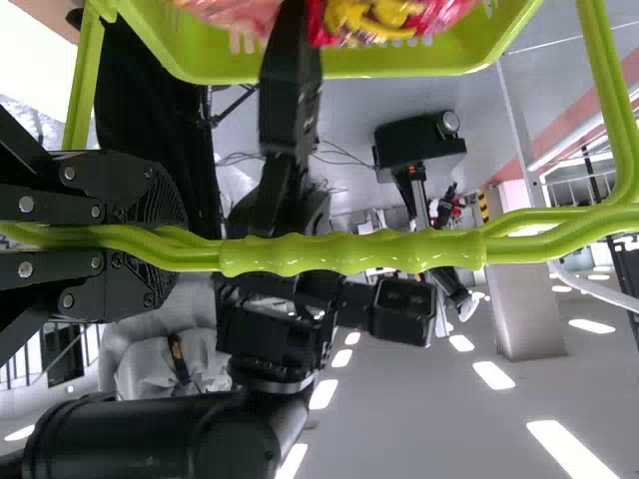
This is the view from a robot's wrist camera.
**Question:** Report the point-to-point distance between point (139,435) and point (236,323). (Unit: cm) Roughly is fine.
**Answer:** around 11 cm

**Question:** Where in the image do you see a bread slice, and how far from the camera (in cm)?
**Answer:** There isn't a bread slice in this view.

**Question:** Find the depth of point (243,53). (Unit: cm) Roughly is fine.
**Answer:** around 37 cm

